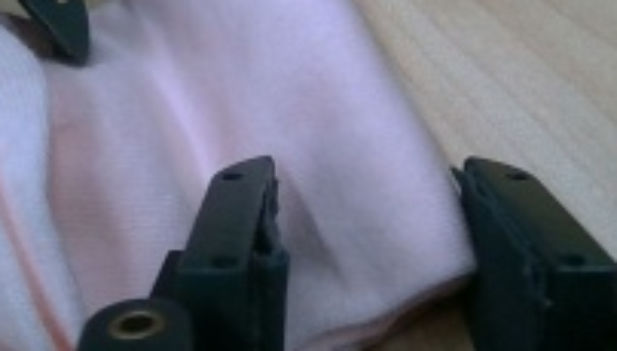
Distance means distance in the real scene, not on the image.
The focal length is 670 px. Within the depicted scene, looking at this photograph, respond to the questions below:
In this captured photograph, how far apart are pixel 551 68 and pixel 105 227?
88 millimetres

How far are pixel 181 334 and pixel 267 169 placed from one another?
3.0 cm

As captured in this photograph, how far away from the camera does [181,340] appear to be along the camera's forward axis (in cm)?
6.1

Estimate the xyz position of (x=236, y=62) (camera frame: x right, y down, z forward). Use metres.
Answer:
(-0.011, -0.017, 0.102)

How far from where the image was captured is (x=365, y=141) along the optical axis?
0.090m

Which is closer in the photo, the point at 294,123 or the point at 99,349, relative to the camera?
the point at 99,349

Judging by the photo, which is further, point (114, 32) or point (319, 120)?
point (114, 32)

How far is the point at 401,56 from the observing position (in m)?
0.132

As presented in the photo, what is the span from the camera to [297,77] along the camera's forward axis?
0.317 ft

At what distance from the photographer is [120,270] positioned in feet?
0.298

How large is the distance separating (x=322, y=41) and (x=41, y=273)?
0.161ft

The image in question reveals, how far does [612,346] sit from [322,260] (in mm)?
39

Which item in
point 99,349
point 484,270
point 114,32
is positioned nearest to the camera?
point 99,349

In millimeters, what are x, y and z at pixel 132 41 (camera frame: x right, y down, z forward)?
(-31, -23, 116)

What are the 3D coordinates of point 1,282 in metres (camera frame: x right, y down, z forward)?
(-0.035, 0.012, 0.076)

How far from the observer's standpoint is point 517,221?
0.074 meters

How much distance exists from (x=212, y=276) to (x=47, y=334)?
0.084 ft

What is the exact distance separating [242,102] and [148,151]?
1.6 cm

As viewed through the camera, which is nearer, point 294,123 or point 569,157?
point 294,123

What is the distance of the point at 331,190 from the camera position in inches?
3.62

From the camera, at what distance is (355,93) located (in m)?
0.093

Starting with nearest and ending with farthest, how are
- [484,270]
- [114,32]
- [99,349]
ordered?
[99,349] → [484,270] → [114,32]

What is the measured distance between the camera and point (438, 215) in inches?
3.38
